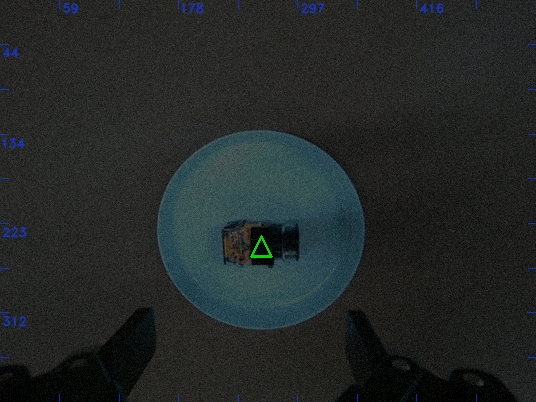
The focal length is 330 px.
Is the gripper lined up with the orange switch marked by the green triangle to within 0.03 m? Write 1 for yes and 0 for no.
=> 1
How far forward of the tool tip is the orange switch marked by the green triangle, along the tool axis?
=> 0.115 m
